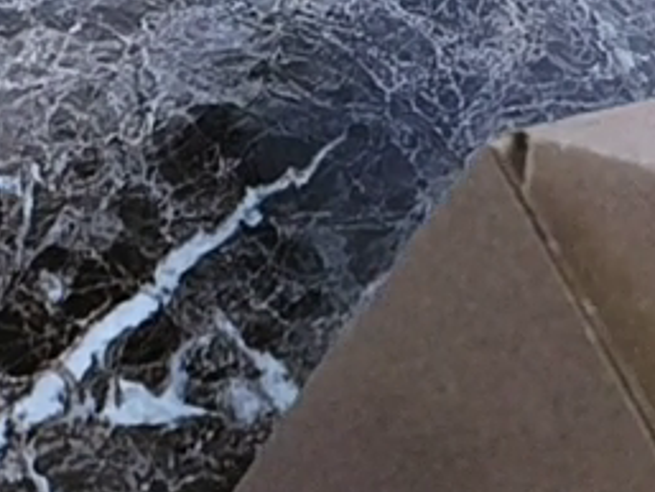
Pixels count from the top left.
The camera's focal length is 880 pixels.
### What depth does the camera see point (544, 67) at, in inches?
10.7 inches.

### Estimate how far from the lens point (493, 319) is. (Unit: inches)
3.4 inches.

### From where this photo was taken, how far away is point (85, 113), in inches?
7.3 inches.

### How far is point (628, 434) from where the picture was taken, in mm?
72 millimetres.

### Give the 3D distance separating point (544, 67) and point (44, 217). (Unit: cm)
16.8 centimetres.

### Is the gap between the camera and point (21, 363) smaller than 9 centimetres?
No.

